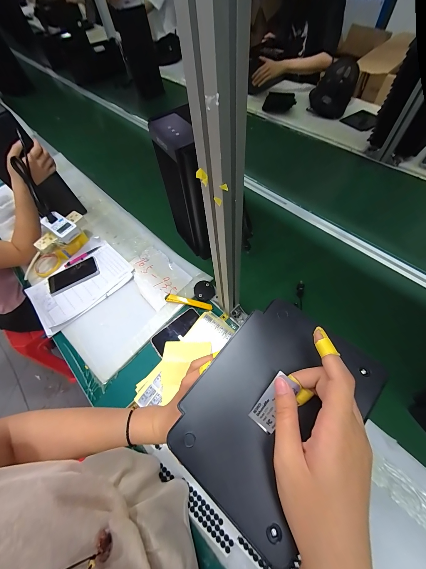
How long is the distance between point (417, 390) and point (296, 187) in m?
0.953

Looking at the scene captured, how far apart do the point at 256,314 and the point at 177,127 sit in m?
0.458

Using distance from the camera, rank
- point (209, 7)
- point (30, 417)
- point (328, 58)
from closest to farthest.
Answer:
point (209, 7)
point (30, 417)
point (328, 58)

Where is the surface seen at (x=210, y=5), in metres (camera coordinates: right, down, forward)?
(-0.002, -0.180, 0.146)

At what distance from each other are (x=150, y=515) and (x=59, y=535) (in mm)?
187

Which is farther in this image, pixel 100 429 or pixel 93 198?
pixel 93 198

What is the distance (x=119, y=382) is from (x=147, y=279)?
0.976ft

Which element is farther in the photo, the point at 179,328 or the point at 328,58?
the point at 328,58

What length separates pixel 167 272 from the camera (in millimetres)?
715

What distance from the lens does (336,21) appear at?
1.104 metres

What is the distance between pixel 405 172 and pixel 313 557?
1.170 m

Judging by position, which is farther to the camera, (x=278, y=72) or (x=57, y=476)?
(x=278, y=72)

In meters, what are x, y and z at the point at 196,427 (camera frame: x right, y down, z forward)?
(-0.015, 0.137, 0.218)

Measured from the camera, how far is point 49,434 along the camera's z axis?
0.300m

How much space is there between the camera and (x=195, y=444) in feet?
0.694

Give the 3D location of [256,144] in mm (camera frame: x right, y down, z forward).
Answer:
(214, -683, 1104)

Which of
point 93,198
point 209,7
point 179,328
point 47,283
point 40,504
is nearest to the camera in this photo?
point 209,7

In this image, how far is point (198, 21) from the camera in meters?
0.158

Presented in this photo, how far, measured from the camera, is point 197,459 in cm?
20.6

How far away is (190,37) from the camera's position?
0.170m

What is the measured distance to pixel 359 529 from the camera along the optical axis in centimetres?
15.4

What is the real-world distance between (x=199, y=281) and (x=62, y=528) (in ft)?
1.759

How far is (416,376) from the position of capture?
1.791ft
